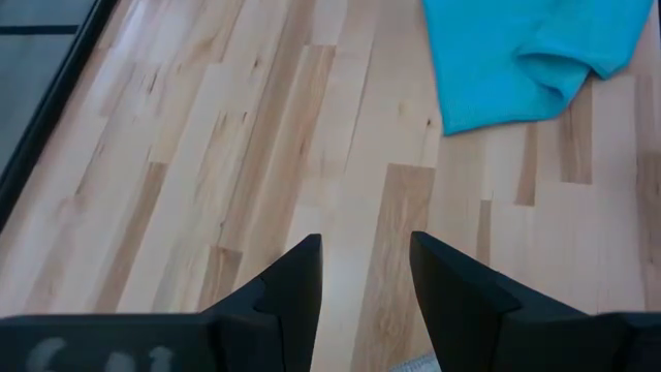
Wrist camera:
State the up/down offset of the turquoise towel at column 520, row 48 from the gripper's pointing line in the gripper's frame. Up: 7.5 cm
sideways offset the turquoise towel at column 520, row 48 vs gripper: Right: 17.7 cm
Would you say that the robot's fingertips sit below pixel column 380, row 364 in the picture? No
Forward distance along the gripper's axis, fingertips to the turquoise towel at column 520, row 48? About 26.6 cm
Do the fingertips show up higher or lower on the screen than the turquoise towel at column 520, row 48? Lower
